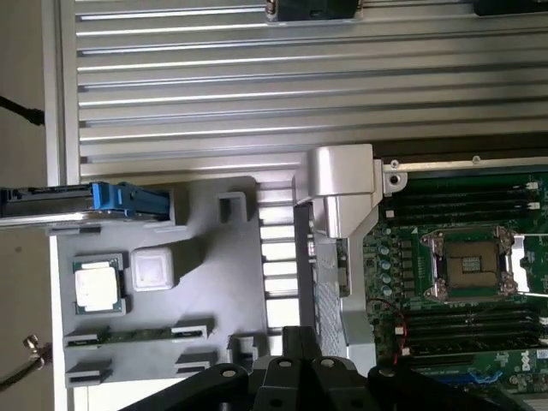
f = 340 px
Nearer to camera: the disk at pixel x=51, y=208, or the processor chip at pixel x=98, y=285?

The disk.

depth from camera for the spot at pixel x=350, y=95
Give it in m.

About 0.37m.

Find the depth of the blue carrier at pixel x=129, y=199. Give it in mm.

About 234mm.

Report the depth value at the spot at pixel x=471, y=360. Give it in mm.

About 345mm.

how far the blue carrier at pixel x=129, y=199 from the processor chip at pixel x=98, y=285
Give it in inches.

About 6in.

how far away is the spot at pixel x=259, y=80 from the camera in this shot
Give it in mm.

About 373mm.

